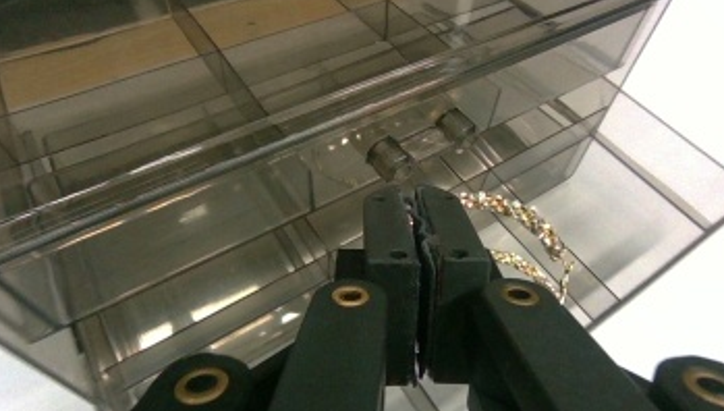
Measured from the camera, the open drawer at (x=650, y=177) is 24.0 centimeters away.
The distance from the camera to the small round knob at (x=391, y=156) is 13.1 centimeters.
The spot at pixel (x=411, y=407) appears at a camera distance of 16.9 centimeters.
The spot at pixel (x=297, y=291) lies at roughly 19.6 centimeters from the camera.
The actual distance between the small round knob at (x=391, y=156) and the open drawer at (x=650, y=177) is close to 18.3 centimeters.
Of the spot at pixel (x=554, y=38) and the spot at pixel (x=511, y=123), the more remote from the camera is the spot at pixel (x=511, y=123).
Measured in 3D, the distance from the spot at pixel (x=129, y=237) to the spot at pixel (x=411, y=407) is 12.0 centimeters.
